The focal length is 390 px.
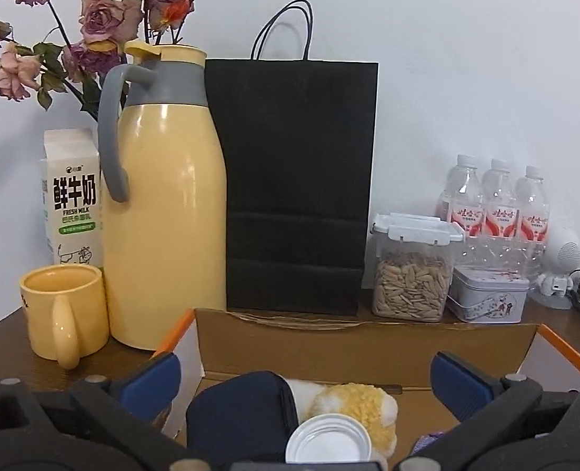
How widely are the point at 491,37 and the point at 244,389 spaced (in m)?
0.632

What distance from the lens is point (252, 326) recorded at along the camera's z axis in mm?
326

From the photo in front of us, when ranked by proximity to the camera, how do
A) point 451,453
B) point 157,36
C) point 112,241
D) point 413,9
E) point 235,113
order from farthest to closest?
point 413,9, point 235,113, point 157,36, point 112,241, point 451,453

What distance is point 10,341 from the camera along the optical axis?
356 mm

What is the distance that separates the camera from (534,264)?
55.1 cm

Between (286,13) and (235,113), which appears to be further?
(286,13)

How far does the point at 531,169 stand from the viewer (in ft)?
1.785

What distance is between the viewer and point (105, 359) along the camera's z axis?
1.163 ft

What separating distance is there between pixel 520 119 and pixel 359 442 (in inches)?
23.61

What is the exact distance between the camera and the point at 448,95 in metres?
0.556

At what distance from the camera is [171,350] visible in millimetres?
264

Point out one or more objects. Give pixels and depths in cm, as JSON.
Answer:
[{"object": "dark blue pouch", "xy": [241, 420], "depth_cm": 20.0}, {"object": "milk carton", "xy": [72, 196], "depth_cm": 44.1}, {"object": "yellow plush toy", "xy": [362, 404], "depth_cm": 22.4}, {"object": "open cardboard box", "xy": [362, 349], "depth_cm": 32.6}, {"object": "yellow mug", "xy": [65, 309], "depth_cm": 31.1}, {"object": "black paper bag", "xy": [296, 186], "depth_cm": 49.1}]

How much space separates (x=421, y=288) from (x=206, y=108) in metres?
0.337

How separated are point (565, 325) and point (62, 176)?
2.393 feet

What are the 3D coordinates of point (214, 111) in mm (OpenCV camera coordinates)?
(-99, -162, 489)

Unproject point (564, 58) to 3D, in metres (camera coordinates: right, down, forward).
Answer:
(0.480, -0.326, 0.520)

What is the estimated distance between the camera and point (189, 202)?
371 millimetres

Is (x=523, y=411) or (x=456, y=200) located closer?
(x=523, y=411)
